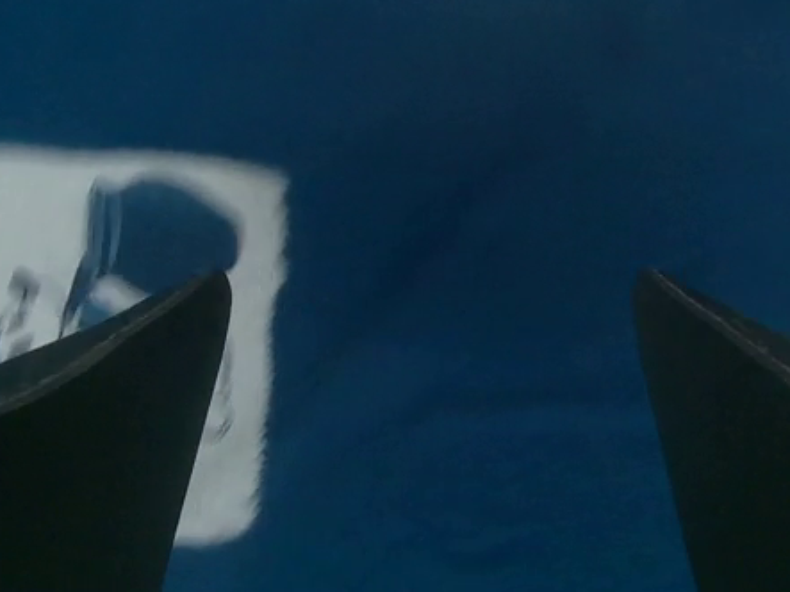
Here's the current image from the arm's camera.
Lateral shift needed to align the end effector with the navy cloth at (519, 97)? Right: 4.0 cm.
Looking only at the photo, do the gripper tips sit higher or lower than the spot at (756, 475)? Higher.
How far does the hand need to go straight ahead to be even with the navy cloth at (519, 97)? 15.5 cm.
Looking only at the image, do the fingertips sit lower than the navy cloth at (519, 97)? Yes.
